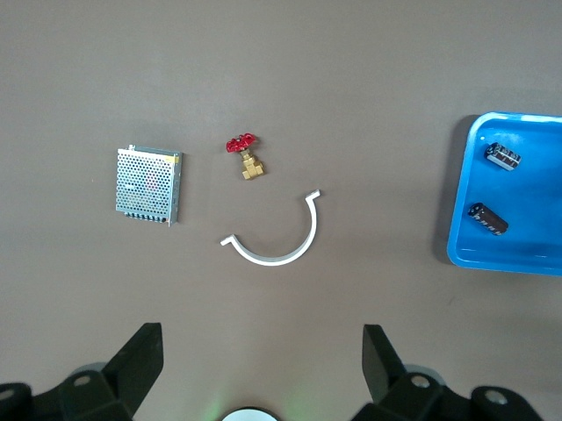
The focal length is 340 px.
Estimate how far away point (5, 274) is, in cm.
67.8
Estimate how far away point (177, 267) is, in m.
0.655
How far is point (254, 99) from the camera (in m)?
0.582
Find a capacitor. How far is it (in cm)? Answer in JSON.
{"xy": [479, 212], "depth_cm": 57.4}
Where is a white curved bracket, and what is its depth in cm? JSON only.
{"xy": [255, 258], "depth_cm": 62.2}
